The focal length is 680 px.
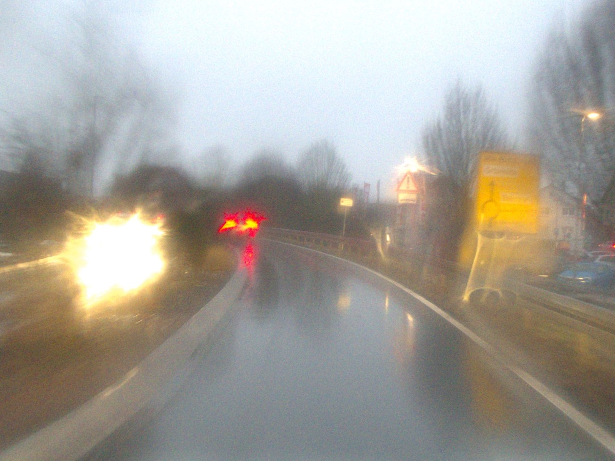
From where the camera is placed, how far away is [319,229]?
49.5 metres

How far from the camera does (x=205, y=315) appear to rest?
10125 millimetres

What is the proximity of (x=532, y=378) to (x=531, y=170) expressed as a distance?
9.05 meters

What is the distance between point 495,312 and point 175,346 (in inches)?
230

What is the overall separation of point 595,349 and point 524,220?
290 inches

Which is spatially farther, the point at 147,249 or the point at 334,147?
the point at 334,147

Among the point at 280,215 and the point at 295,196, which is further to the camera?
the point at 280,215

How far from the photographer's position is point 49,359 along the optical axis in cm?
653

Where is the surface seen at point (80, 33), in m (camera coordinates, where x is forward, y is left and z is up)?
(7.36, 2.40, 1.99)

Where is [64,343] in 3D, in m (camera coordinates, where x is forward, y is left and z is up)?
(7.41, 2.56, -1.14)

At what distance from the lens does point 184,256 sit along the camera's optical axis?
15.4 metres

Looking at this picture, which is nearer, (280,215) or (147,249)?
(147,249)

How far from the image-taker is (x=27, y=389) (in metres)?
5.45

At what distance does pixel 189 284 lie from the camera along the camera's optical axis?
14.1m

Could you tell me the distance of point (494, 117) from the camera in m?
25.1

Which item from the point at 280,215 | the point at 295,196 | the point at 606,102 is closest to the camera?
the point at 606,102

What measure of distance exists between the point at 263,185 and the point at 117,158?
5175cm

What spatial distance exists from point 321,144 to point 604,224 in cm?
3670

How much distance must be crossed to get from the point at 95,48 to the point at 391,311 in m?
15.6

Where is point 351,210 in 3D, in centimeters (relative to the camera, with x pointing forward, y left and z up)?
(3288, -212, 90)

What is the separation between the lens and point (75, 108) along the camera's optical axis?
7340 millimetres

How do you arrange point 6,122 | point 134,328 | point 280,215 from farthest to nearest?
point 280,215
point 134,328
point 6,122

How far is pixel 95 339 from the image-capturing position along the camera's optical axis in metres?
7.59
